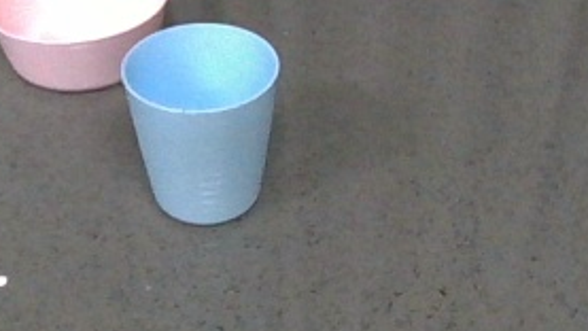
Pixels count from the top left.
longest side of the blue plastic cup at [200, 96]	0.10 metres
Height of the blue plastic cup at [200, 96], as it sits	0.08 metres
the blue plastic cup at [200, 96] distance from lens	0.45 metres
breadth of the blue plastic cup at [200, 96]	0.06 metres
